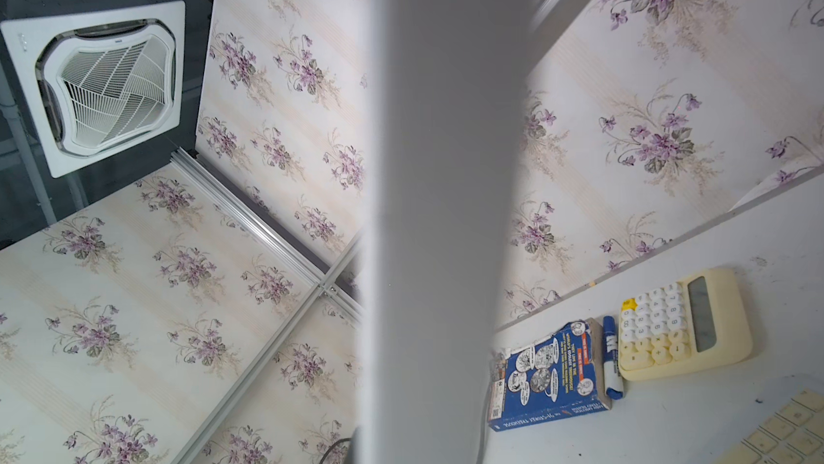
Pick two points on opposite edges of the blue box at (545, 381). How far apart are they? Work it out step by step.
True size ≈ 12.0 cm
Edges: (538, 341), (553, 419)
Size in pixels = √((553 − 538)² + (419 − 341)²) = 79 px
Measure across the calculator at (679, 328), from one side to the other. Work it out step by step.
True size ≈ 11.4 cm
Edges: (669, 283), (690, 372)
Size in pixels = √((690 − 669)² + (372 − 283)²) = 91 px
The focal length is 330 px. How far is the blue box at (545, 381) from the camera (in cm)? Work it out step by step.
Distance from the camera = focal length × true size ÷ size in pixels = 330 × 12.0 ÷ 79 = 50.1 cm
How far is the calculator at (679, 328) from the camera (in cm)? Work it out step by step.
Distance from the camera = focal length × true size ÷ size in pixels = 330 × 11.4 ÷ 91 = 41.3 cm
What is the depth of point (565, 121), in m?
0.553
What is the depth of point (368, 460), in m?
0.065
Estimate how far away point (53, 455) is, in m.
0.577
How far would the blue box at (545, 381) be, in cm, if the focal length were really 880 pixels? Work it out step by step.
Distance from the camera = focal length × true size ÷ size in pixels = 880 × 12.0 ÷ 79 = 133.7 cm
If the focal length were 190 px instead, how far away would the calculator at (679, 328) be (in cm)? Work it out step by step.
Distance from the camera = focal length × true size ÷ size in pixels = 190 × 11.4 ÷ 91 = 23.8 cm
